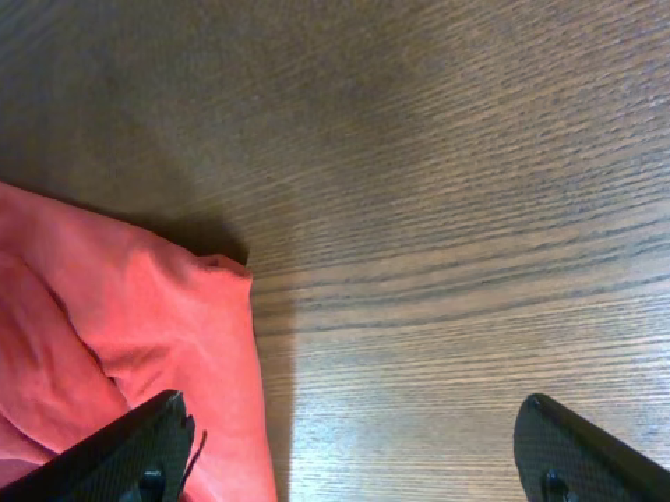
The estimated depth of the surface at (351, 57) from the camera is 15.5 cm.
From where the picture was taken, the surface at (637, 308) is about 14.2 cm away.
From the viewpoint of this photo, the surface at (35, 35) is 21.3 cm away.
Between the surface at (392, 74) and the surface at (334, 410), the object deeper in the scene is the surface at (334, 410).
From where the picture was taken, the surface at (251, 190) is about 18.9 cm away.
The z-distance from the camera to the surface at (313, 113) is 16.7 cm.
